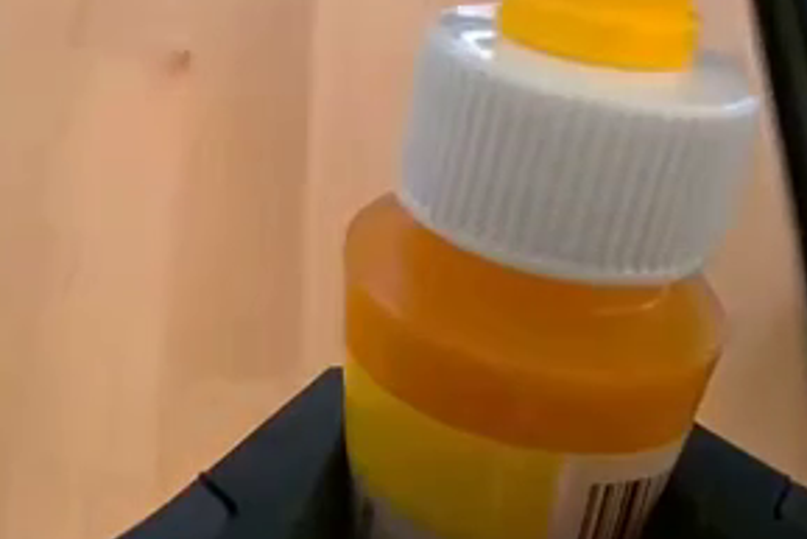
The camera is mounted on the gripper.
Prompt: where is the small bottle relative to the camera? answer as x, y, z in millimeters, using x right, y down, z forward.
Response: 12, 5, 69

